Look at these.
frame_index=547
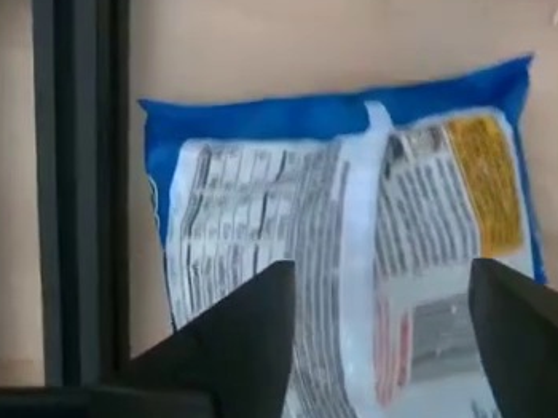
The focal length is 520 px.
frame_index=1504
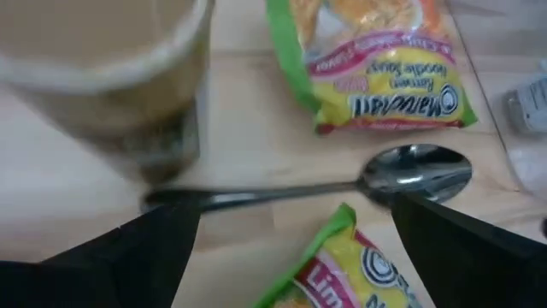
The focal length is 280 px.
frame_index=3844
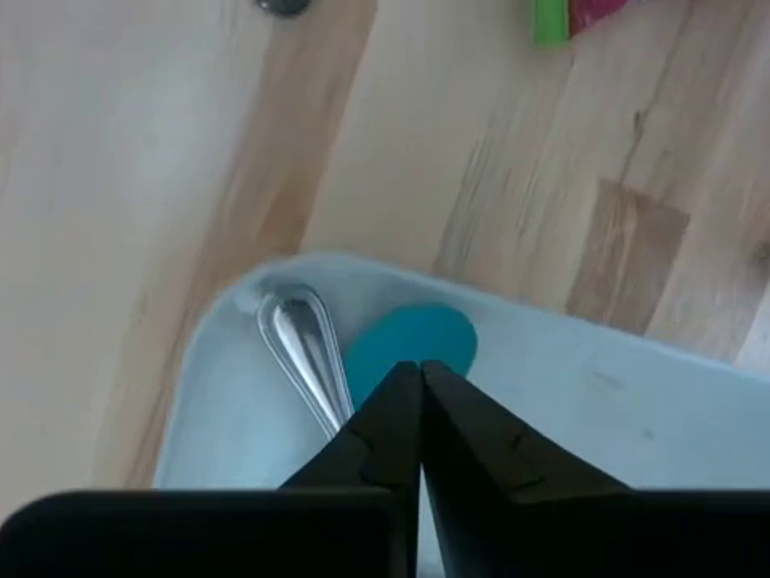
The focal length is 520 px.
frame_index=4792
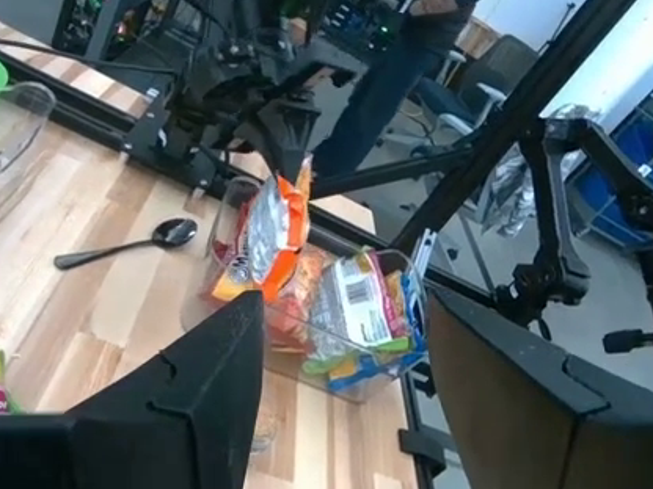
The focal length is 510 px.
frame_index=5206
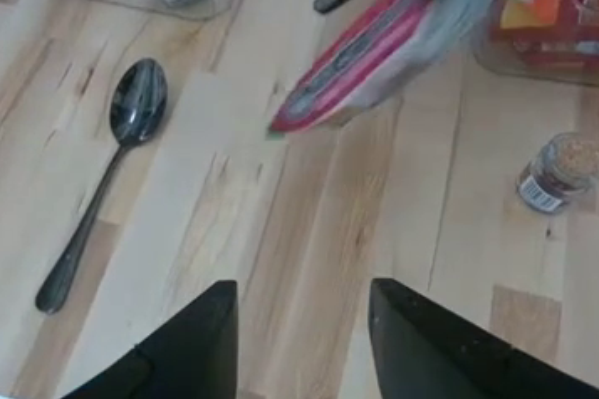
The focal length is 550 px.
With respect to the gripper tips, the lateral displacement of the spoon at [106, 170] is 13 cm left.
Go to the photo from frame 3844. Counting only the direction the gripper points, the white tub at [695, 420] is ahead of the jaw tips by 8 cm.
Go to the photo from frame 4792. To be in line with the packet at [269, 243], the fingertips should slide 5 cm left.
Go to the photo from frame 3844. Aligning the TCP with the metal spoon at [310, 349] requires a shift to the left.
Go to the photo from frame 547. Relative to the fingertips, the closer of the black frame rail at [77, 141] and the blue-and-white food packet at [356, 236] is the blue-and-white food packet.
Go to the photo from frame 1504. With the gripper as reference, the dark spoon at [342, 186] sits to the right.
